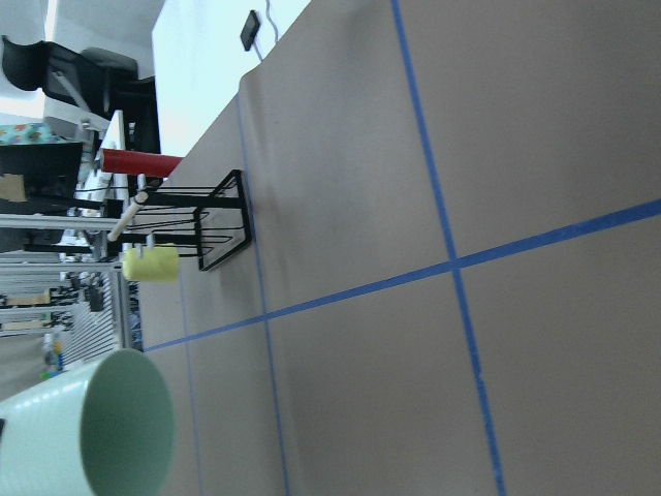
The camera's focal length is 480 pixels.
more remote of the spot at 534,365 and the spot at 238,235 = The spot at 238,235.
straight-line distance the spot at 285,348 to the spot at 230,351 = 0.19 m.
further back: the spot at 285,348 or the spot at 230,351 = The spot at 230,351.
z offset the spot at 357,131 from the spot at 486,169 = 0.15 m.
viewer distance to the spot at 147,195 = 0.71 m.
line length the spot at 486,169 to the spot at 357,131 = 0.20 m.
